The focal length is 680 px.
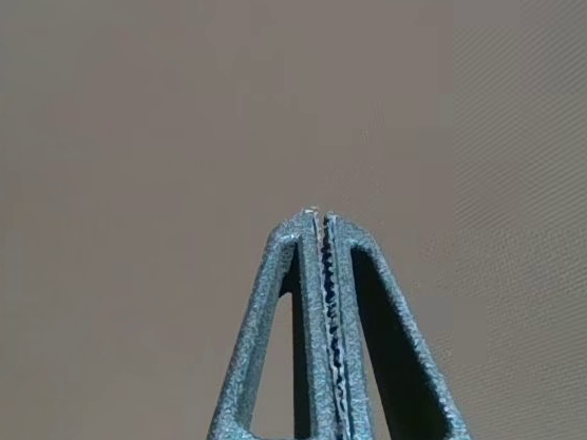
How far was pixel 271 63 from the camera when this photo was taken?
0.799 feet

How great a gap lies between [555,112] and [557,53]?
1.4 cm

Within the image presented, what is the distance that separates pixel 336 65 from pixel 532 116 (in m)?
0.067

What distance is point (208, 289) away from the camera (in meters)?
0.330

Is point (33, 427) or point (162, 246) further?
point (33, 427)

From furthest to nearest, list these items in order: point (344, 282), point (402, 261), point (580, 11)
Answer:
point (402, 261), point (580, 11), point (344, 282)

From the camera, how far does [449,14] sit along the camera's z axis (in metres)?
0.189

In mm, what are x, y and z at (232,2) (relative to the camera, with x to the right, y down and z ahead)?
(-22, -76, 246)

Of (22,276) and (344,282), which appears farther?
(22,276)

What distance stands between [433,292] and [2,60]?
300mm

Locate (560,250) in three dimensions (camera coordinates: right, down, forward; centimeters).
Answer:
(7.2, 0.9, 18.9)

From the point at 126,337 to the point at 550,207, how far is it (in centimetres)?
30.1

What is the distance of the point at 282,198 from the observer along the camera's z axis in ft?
0.875

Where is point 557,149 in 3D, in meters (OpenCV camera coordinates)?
(0.067, -0.018, 0.180)

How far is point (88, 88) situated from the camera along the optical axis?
0.340 meters

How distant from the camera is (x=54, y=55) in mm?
353

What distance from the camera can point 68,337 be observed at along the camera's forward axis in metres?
0.486

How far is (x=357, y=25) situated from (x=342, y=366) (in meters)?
0.148

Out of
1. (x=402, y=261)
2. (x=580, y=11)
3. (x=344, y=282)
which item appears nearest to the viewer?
(x=344, y=282)

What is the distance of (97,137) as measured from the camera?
13.87 inches

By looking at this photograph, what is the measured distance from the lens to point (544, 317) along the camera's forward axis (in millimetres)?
200

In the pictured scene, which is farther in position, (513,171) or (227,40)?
(227,40)

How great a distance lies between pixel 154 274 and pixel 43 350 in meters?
0.226
